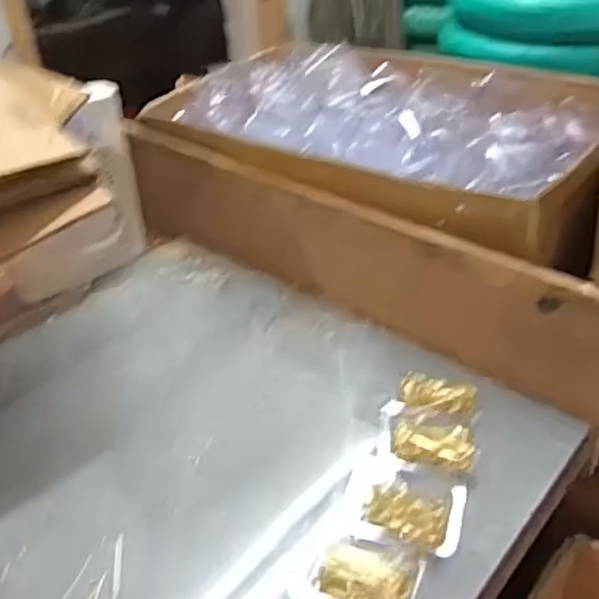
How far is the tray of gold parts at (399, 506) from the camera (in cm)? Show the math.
Endpoints: (346, 487), (462, 524)
Actual span ≈ 10.0 cm
Span in the image = √((462 − 346)² + (524 − 487)²) = 122 px
Focal length ≈ 670 px
Depth = focal length × actual span ÷ span in the image = 670 × 10.0 ÷ 122 = 54.9 cm
